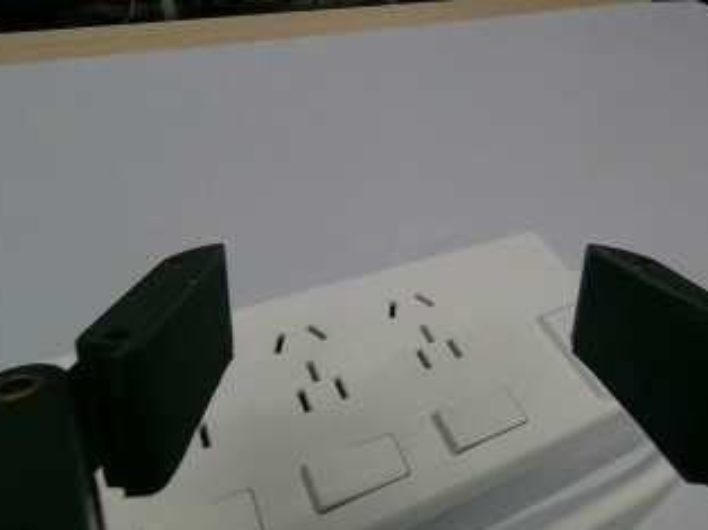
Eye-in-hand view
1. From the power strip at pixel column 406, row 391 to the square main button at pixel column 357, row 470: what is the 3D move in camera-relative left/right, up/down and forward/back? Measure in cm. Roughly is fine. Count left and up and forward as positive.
(+2, -2, -2)
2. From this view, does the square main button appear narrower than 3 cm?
Yes.
